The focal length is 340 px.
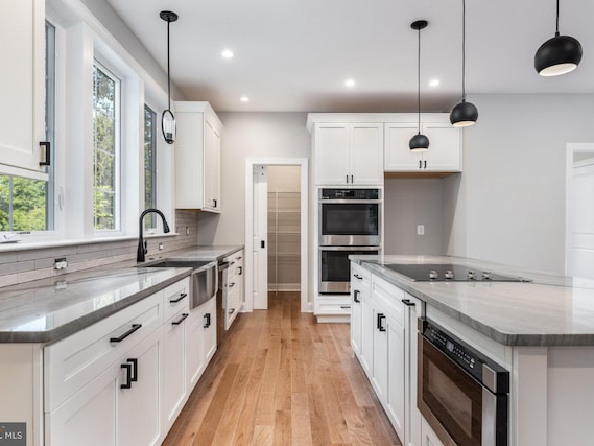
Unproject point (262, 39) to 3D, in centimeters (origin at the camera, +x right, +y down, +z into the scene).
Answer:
(-30, -157, 291)

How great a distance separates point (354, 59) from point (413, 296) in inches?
101

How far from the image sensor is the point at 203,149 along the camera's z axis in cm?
375

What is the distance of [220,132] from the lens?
4.51 metres

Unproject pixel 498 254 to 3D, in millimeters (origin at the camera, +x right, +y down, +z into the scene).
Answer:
(2411, 376, 4164)

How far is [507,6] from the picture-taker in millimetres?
2538

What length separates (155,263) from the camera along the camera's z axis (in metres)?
2.59

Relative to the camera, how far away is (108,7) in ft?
7.82

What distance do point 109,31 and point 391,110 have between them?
351 cm

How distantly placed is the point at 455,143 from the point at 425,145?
1.19 meters

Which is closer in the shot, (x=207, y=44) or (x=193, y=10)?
(x=193, y=10)

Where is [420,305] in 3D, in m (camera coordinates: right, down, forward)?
(0.54, 0.36, 1.53)

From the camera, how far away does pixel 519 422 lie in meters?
0.92

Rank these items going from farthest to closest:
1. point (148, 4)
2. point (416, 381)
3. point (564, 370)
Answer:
point (148, 4) > point (416, 381) > point (564, 370)

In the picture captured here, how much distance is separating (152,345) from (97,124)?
177 cm

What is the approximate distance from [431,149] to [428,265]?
2220 millimetres

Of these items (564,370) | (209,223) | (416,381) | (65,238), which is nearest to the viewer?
(564,370)

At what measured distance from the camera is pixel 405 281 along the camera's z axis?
1706mm

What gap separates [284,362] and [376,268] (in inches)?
50.8

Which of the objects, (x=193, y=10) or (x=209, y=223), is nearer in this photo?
(x=193, y=10)

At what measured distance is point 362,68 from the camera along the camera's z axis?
3508mm

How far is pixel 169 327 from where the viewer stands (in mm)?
1805

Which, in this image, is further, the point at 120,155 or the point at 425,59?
the point at 425,59
